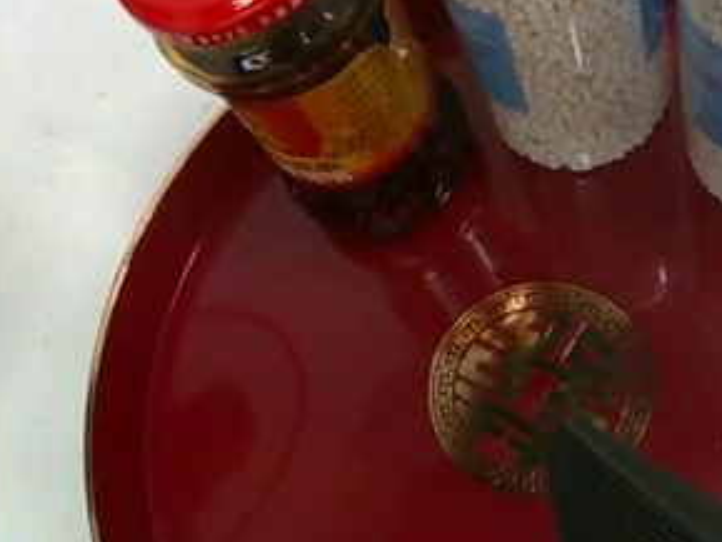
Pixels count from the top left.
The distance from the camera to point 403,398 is 32.6cm.
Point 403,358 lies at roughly 33.1cm from the camera.
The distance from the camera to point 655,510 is 10.5cm.
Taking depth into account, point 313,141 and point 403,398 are 9.4cm apart.
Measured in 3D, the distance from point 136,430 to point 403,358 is 10.0cm.
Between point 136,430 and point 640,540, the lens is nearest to point 640,540.
